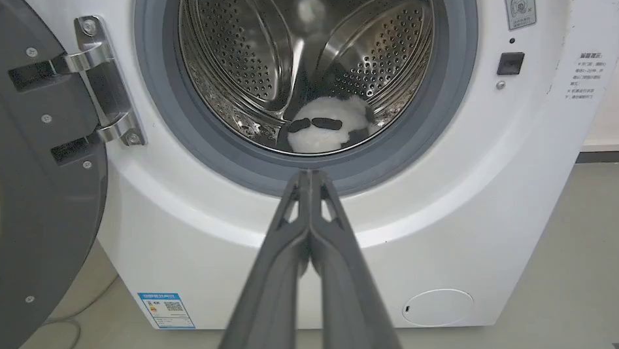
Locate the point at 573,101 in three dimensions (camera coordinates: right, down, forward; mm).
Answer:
(267, -73, 308)

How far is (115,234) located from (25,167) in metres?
0.18

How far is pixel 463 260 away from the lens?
0.45m

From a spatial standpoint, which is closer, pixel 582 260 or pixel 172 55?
pixel 172 55

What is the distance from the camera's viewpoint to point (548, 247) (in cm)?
70.9

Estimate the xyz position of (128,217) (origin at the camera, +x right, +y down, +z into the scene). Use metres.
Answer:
(-0.240, 0.057, 0.425)

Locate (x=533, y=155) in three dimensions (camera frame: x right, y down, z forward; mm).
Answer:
(249, -21, 346)

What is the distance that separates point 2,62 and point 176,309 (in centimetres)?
44.2

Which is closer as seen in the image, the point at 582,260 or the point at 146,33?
the point at 146,33

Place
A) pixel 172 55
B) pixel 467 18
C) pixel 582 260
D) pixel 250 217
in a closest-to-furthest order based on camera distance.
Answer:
pixel 467 18, pixel 172 55, pixel 250 217, pixel 582 260

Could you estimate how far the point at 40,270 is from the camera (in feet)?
1.07

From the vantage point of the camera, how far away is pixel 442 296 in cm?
50.4

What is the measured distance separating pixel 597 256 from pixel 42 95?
3.256 feet

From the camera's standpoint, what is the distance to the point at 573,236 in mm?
730

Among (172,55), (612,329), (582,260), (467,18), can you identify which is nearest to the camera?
(467,18)

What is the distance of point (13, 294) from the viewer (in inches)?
12.40

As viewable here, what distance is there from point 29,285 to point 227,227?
21.5 centimetres

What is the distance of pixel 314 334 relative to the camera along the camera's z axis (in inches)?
22.72

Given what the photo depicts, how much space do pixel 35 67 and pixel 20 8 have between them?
0.164ft

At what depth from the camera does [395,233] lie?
1.408 feet

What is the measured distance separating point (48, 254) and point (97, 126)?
0.459 ft

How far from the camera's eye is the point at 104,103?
34.6 cm

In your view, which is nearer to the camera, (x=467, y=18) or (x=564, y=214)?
(x=467, y=18)
